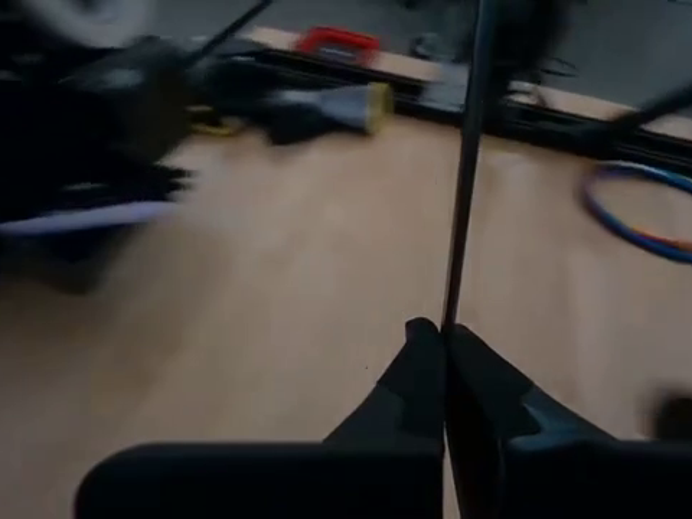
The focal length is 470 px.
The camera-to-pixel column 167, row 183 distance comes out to 32.0 cm.
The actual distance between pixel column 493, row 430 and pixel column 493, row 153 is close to 54.8 cm.
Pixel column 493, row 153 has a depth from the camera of 56.1 cm.
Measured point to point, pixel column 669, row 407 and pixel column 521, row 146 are 44.6 cm apart.
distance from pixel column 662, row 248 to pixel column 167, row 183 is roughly 46.2 cm
